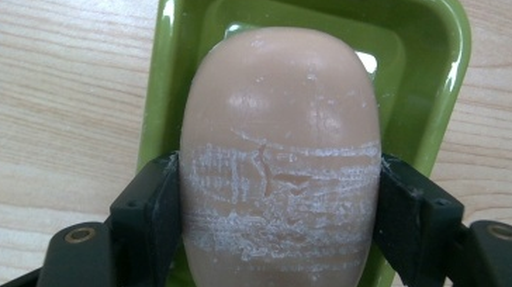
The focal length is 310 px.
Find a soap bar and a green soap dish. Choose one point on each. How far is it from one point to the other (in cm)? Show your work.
Soap bar: pixel (279, 151), depth ≈ 6.5 cm
Green soap dish: pixel (405, 31), depth ≈ 9.8 cm
Difference in the image plane ≈ 5.9 cm
Depth difference = 9.8 − 6.5 = 3.3 cm
Total distance = √(difference in the image plane² + depth difference²) = √(5.9² + 3.3²) = 6.8 cm
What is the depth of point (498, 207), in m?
0.140
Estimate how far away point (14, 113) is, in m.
0.123
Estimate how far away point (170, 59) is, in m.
0.087
